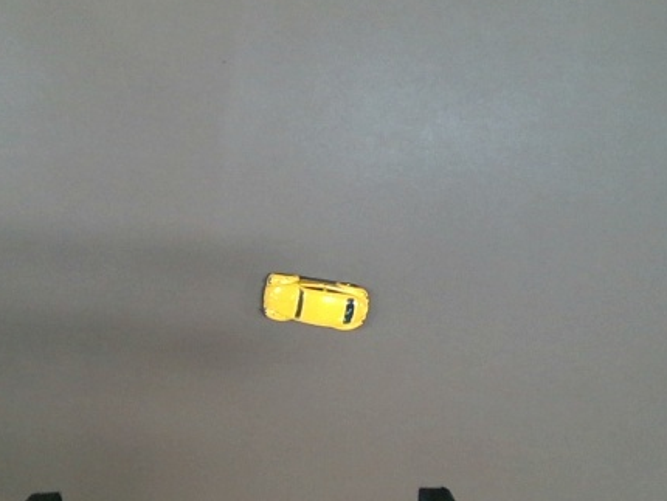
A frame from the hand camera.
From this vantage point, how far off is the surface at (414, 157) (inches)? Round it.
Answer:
It's 24 in away.
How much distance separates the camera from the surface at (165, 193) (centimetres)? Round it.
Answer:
The depth is 61 cm.
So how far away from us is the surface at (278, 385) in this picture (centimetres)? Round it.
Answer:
I'd say 64 cm.
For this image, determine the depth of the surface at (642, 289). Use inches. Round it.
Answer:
About 25 in from the camera.
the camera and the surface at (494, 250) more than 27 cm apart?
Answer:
Yep
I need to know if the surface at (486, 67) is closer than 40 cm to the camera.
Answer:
Nope
